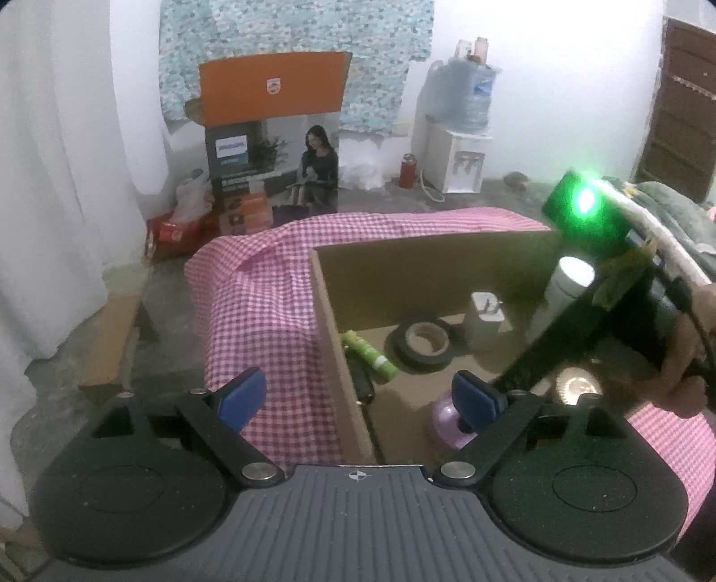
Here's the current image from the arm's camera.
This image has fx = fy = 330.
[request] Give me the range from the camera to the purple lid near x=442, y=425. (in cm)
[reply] ~25.9 cm
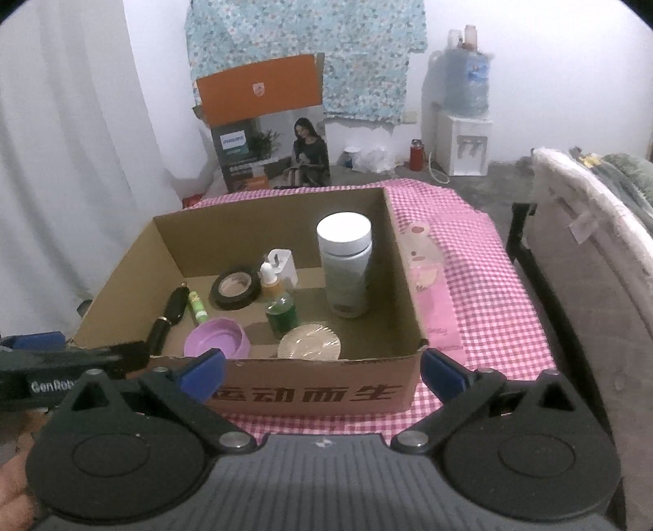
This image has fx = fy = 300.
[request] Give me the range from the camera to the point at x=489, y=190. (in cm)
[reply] ~146.0 cm
